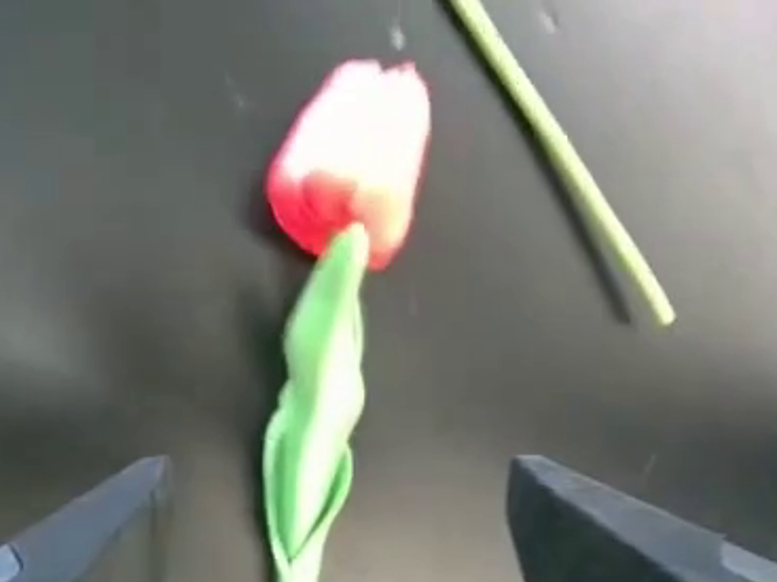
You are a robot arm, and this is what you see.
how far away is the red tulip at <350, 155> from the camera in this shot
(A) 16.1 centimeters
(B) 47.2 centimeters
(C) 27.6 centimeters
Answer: A
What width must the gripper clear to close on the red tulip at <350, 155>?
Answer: 3.3 centimeters
